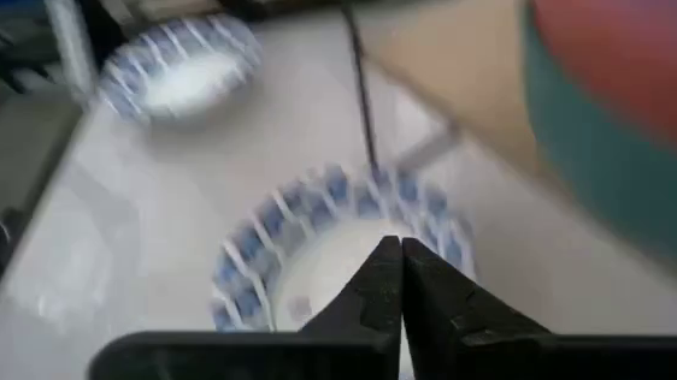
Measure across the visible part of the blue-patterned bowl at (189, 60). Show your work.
Real span ≈ 18.6 cm
Edge pixels: (115, 110), (246, 28)
Span in pixels = √((246 - 115)² + (110 - 28)²) = 155 px
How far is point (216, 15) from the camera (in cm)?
61.3
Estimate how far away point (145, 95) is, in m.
0.491
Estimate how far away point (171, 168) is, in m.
0.415
